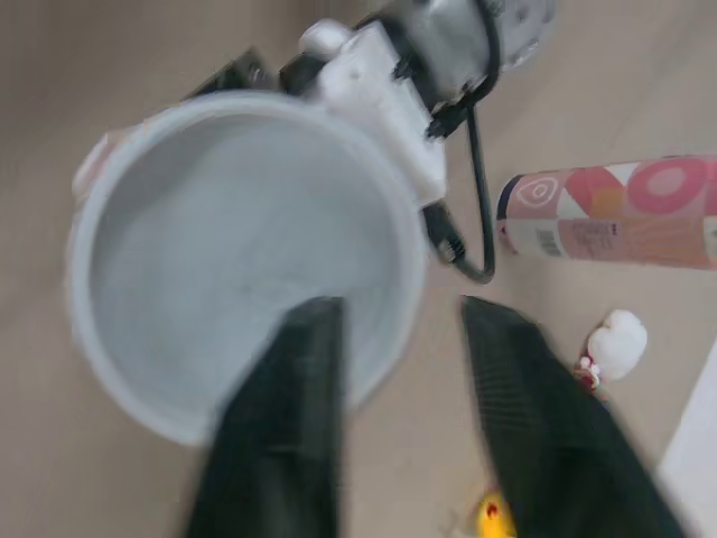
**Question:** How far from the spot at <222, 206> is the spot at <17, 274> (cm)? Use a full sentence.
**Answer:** The direct distance between the spot at <17, 274> and the spot at <222, 206> works out to 13.2 centimeters.

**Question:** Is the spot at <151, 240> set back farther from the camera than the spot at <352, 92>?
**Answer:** no

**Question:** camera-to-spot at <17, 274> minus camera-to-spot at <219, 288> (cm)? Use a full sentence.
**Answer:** Behind the spot at <219, 288>, at a greater camera distance, sits the spot at <17, 274>, by 7.2 centimeters.

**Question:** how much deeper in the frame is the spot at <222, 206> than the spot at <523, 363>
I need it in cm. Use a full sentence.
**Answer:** The camera's distance to the spot at <222, 206> is greater than its distance to the spot at <523, 363> by 3.0 centimeters.

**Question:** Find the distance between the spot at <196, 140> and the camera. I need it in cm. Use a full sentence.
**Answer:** The camera sees the spot at <196, 140> at a depth of 8.6 centimeters.

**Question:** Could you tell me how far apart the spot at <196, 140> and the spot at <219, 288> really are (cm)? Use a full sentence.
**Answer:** The distance separating the spot at <196, 140> and the spot at <219, 288> is roughly 3.5 centimeters.

